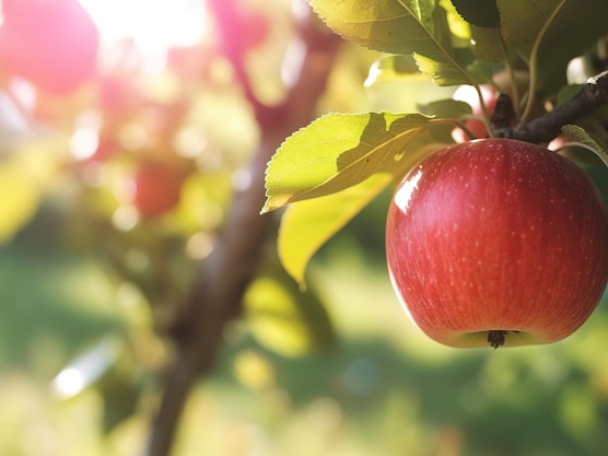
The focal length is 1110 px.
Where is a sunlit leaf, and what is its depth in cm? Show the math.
Pixel: (348, 152)
Opposite edges: (267, 178), (451, 121)
Span in the image = sqrt((451 - 267)^2 + (178 - 121)^2) = 193 px
Real span ≈ 6.5 cm
Distance from the camera = focal length * real span / span in the image = 1110 * 6.5 / 193 = 37.4 cm
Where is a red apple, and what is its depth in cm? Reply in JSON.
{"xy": [498, 244], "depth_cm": 36.2}
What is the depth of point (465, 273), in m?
0.366
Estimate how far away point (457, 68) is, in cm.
38.9
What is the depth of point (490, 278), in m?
0.363
